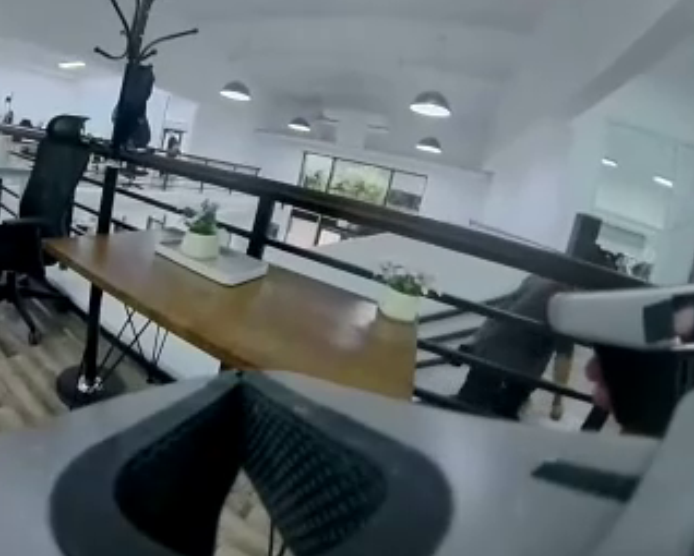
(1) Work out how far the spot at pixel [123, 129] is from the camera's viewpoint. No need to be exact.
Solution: 80 cm
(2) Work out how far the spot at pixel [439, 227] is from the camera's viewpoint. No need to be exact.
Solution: 108 cm
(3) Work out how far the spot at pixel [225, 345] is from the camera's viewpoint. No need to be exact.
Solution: 57 cm
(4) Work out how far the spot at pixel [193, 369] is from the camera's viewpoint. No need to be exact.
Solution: 141 cm
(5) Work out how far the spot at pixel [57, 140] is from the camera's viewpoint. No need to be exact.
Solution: 118 cm
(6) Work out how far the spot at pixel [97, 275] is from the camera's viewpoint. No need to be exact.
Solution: 61 cm
